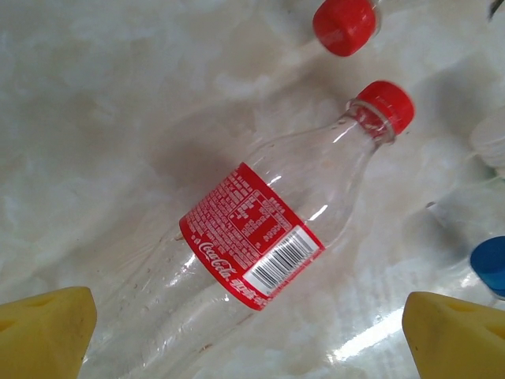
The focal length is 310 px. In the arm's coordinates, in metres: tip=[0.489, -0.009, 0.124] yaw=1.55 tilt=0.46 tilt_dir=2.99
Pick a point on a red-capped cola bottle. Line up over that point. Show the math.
Red-capped cola bottle: at (260, 245)
Spot straight below the gripper: (243, 270)
Error right in the image ≈ 0.007 m
Error up in the image ≈ 0.011 m
Image right, in the arm's axes = (cos(yaw), sin(yaw)) = (cos(1.55), sin(1.55)) = (0.021, 1.000)
Image up, in the arm's axes = (-sin(yaw), cos(yaw)) = (-1.000, 0.021)
Move = error right * image right + error up * image up = 0.007 * (0.021, 1.000) + 0.011 * (-1.000, 0.021) = (-0.011, 0.007) m
New position = tip + move = (0.489, -0.009) + (-0.011, 0.007) = (0.478, -0.002) m
Length of the move = sqrt((-0.011)^2 + 0.007^2) = 0.013 m
Lined up already (within 0.02 m)? 0.013 < 0.02, so yes
